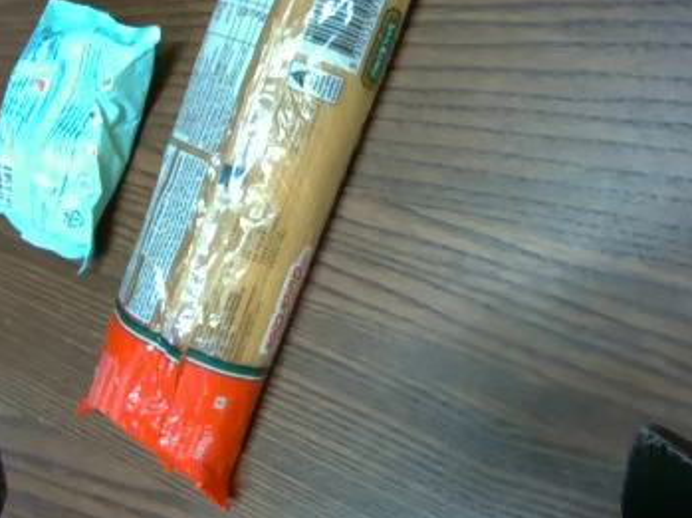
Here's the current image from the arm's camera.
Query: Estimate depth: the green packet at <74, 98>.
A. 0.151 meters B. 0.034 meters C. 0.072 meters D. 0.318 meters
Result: D. 0.318 meters
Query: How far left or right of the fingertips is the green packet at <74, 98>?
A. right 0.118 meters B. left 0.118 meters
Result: B. left 0.118 meters
